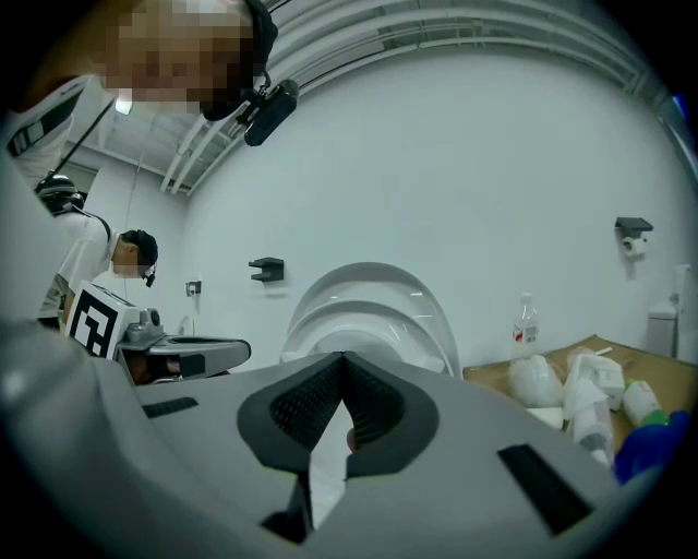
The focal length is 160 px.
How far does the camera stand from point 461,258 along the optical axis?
0.458m

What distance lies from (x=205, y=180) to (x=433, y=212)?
2.674 meters

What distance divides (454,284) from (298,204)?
0.766 meters

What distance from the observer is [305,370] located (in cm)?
7.9

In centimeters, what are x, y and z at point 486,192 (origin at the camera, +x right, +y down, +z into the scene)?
(48.4, -27.8, 43.2)

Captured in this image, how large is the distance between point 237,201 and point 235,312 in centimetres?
83.6

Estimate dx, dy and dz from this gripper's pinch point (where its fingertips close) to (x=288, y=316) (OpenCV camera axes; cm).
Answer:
(-26.1, 14.5, 61.9)

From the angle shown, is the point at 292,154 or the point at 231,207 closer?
the point at 292,154

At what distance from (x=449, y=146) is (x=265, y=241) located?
990 millimetres

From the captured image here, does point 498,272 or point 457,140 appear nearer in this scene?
point 498,272

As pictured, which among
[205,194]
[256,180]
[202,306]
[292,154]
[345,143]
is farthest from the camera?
[205,194]

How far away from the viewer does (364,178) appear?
0.639 meters

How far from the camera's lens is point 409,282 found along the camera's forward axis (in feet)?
1.032

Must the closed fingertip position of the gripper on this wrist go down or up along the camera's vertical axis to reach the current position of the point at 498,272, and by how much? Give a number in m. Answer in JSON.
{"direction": "up", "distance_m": 0.056}

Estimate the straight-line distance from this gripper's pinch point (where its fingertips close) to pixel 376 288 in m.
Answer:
0.254

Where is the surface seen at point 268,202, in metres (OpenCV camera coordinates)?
(-0.467, -0.426, 0.893)

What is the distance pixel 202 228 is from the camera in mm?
1373

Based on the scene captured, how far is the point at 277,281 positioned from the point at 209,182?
1901mm

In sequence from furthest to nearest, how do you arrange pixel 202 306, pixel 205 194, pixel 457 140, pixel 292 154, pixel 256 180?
pixel 205 194, pixel 202 306, pixel 256 180, pixel 292 154, pixel 457 140

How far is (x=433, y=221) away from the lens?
0.508 metres

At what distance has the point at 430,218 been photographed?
0.513m

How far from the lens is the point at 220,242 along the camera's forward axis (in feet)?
3.653

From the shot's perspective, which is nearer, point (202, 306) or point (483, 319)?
point (483, 319)

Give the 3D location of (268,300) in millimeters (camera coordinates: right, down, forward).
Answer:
(-398, 141, 792)

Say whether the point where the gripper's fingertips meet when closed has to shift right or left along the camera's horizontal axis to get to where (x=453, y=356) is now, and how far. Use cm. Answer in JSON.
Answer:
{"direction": "right", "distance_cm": 19.0}

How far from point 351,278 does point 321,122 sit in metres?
1.070

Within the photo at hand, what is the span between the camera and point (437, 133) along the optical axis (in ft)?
1.700
